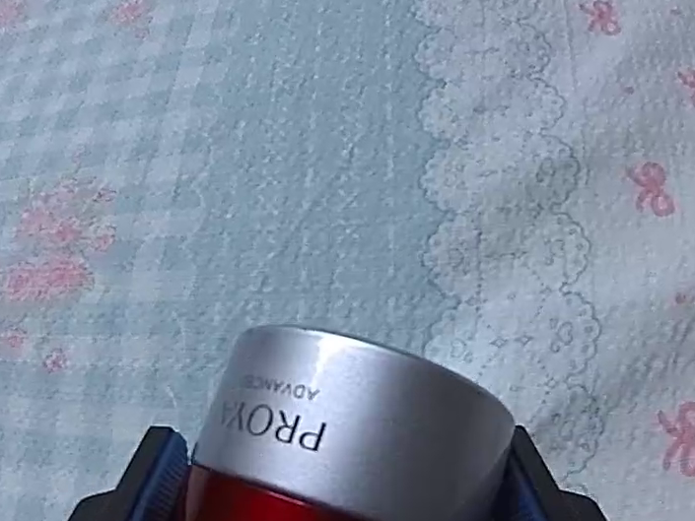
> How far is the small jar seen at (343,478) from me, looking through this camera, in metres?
About 0.083 metres from the camera.
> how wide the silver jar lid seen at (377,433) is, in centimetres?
About 2.5 centimetres across.
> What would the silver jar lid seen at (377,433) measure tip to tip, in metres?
Roughly 0.050 metres at its longest.
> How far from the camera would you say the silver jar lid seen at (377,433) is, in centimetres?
It's roughly 8.6 centimetres from the lens.
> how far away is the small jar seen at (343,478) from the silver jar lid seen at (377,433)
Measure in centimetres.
It comes to 0.8 centimetres.
